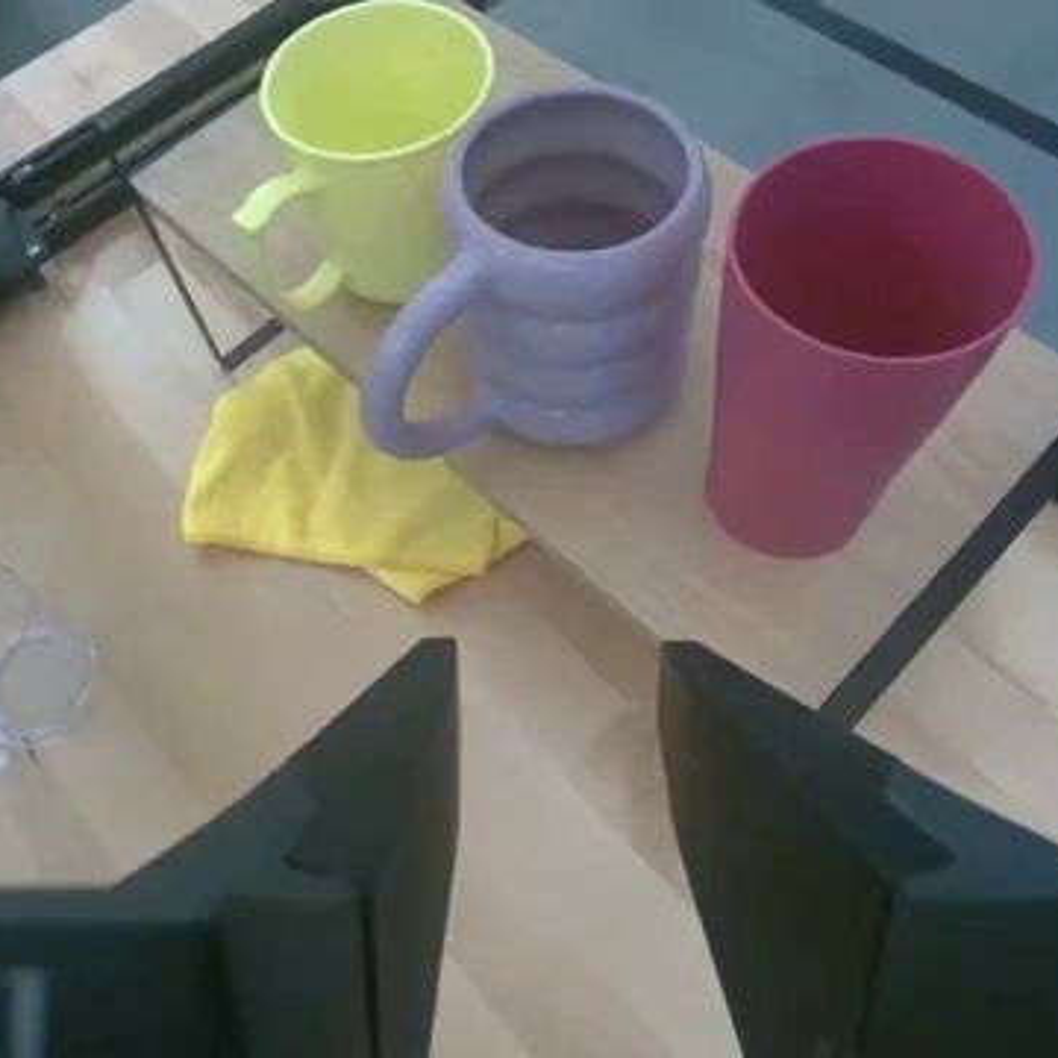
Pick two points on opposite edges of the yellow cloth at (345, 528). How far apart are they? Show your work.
Actual size ≈ 16.0 cm
Endpoints: (212, 412), (425, 597)
Apparent size = √((425 − 212)² + (597 − 412)²) = 282 px
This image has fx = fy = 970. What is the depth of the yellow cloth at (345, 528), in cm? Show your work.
Distance = focal length × actual size / apparent size = 970 × 16.0 / 282 = 55.0 cm
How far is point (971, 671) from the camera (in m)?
0.464
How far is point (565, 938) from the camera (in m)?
0.430
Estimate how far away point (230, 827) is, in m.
0.064
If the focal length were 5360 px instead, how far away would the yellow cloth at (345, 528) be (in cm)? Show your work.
Distance = focal length × actual size / apparent size = 5360 × 16.0 / 282 = 304.1 cm
